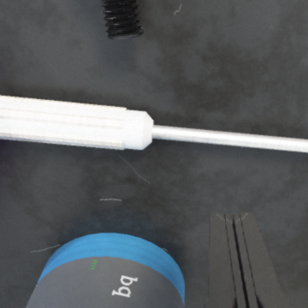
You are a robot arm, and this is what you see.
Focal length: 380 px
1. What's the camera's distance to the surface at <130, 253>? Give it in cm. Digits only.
16
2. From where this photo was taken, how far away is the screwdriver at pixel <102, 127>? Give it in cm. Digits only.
13
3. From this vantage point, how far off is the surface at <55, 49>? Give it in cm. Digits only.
14
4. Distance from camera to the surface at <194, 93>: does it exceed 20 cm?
no
